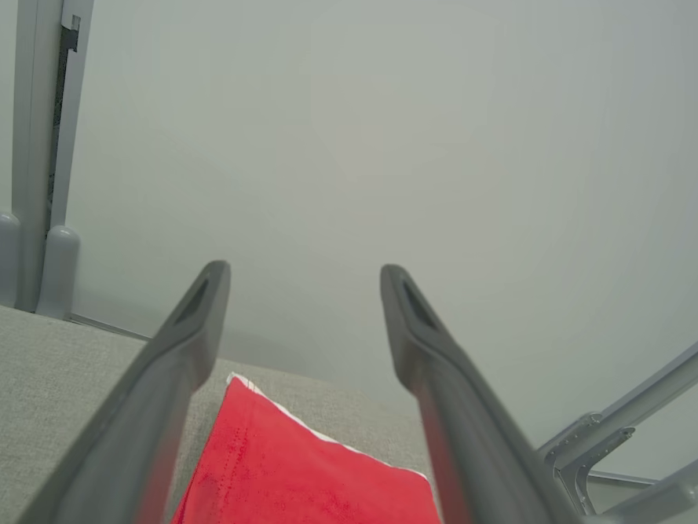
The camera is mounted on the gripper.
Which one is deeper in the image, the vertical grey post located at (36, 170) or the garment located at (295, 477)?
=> vertical grey post
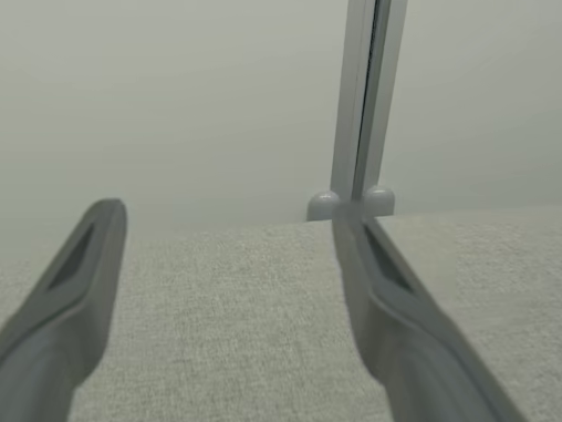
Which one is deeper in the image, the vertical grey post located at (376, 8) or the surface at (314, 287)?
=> vertical grey post located at (376, 8)
